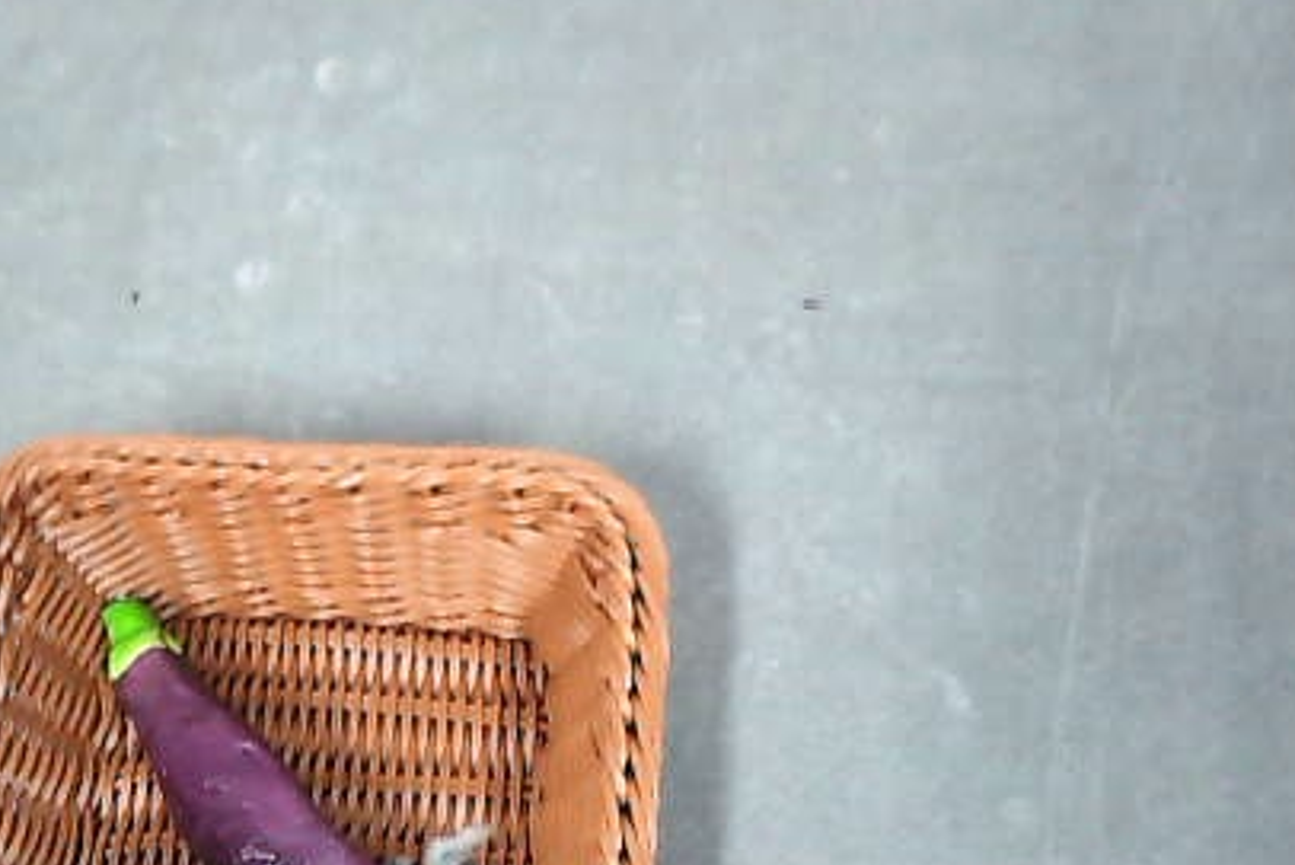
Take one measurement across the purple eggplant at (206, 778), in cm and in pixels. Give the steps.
Actual span ≈ 3.0 cm
Endpoints: (171, 810), (257, 734)
Span in the image = √((257 - 171)² + (810 - 734)²) = 115 px
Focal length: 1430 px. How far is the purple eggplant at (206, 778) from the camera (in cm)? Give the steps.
Depth = focal length · actual span / span in the image = 1430 · 3.0 / 115 = 37.3 cm
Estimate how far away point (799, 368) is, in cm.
45.1
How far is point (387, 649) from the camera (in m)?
0.42
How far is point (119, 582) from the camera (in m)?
0.42
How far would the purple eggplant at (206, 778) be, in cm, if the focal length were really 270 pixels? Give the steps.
Depth = focal length · actual span / span in the image = 270 · 3.0 / 115 = 7.0 cm
